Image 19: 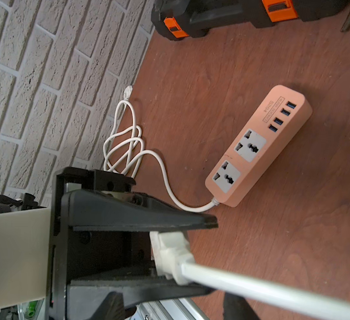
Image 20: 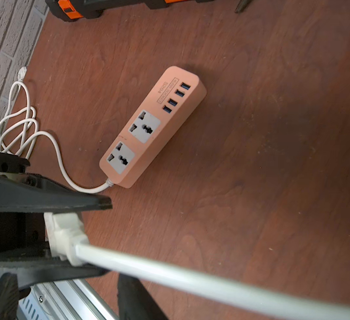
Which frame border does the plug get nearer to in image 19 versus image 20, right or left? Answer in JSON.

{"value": "right"}

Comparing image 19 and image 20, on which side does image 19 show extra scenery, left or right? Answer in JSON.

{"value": "left"}

